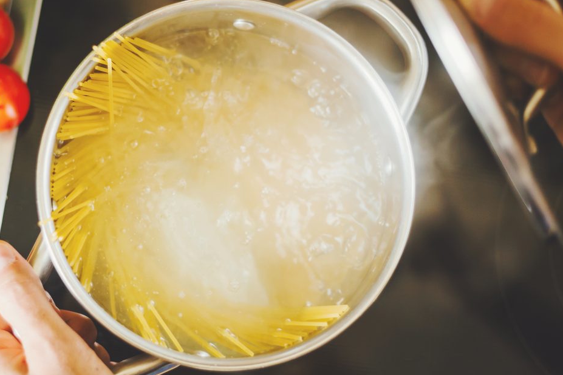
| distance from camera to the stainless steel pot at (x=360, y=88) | 39.0 cm |
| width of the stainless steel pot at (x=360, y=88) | 19.4 cm |
